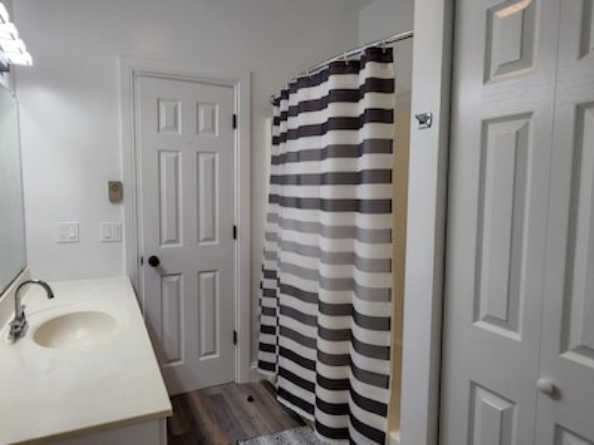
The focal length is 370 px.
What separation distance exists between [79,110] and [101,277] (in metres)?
0.93

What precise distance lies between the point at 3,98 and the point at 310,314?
1.78 meters

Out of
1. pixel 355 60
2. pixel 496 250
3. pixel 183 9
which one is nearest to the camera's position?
pixel 496 250

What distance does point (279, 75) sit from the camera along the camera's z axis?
2.39 metres

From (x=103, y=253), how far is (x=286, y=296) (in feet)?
3.50

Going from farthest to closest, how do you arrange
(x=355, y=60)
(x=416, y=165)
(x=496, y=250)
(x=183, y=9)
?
(x=183, y=9), (x=355, y=60), (x=416, y=165), (x=496, y=250)

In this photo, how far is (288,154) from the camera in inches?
79.6

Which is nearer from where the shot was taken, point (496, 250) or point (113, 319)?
point (496, 250)

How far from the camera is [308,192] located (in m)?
1.86

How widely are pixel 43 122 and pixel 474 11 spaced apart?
6.42ft

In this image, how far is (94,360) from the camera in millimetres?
1095

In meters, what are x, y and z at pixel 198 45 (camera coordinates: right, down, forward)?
(-0.59, -1.06, 2.13)

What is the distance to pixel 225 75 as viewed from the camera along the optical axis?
2196 millimetres

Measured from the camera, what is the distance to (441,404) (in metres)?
1.27

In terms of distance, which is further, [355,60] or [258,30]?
[258,30]

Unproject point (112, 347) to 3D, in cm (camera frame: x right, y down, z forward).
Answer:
(-63, 43, 119)

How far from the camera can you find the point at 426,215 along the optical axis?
1.24 metres

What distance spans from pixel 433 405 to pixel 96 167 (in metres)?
1.92

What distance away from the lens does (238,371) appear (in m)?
2.41

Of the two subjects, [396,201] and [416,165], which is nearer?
[416,165]

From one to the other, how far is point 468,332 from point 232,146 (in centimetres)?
164

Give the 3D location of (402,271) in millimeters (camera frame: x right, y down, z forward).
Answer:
(555, 265, 2046)

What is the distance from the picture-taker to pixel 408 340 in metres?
1.32
